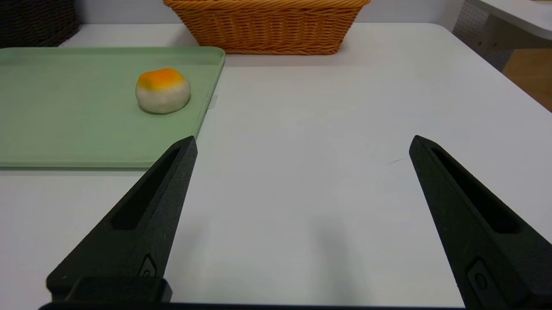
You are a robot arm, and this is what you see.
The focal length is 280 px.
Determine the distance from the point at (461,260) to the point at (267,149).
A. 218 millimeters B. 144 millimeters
A.

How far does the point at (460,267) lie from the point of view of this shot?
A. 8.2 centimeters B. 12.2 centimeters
A.

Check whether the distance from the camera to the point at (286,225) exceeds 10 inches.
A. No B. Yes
A.

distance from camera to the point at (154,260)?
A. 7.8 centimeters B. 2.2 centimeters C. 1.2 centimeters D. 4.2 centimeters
A.

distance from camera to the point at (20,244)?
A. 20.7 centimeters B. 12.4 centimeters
A.

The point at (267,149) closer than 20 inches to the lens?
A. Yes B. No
A.

